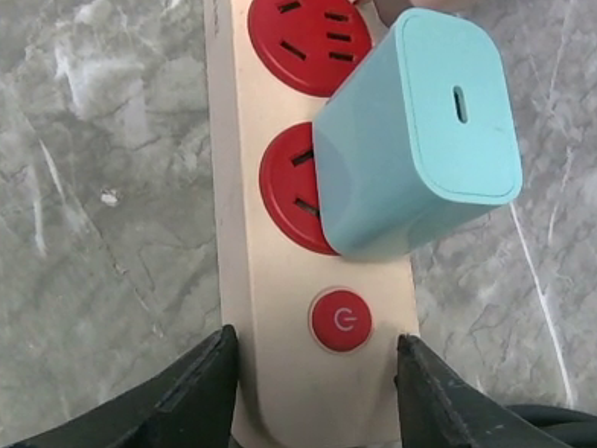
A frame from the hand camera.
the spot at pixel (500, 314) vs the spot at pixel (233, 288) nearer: the spot at pixel (233, 288)
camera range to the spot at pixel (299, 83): 16 cm
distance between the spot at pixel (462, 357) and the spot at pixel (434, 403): 10 cm
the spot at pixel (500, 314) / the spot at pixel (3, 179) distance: 16 cm
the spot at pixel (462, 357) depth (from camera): 19 cm
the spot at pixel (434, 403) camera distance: 9 cm
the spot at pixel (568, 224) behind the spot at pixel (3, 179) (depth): 7 cm
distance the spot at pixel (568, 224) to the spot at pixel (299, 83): 13 cm
